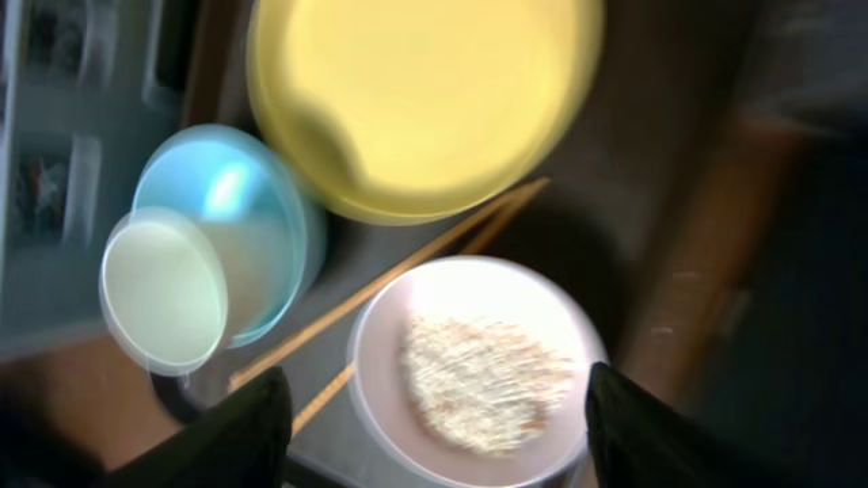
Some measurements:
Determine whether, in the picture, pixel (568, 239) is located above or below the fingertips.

Above

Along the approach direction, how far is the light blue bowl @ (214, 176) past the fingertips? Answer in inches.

Around 7.7 in

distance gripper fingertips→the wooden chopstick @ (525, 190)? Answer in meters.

Around 0.165 m

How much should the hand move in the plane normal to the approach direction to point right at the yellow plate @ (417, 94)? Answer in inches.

0.3 in to the left and 1.7 in up

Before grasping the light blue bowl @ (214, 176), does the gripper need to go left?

Yes

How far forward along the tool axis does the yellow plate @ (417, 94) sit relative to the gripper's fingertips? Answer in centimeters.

Around 18.6 cm

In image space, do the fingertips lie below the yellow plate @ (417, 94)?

Yes

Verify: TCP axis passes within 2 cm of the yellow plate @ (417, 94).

No

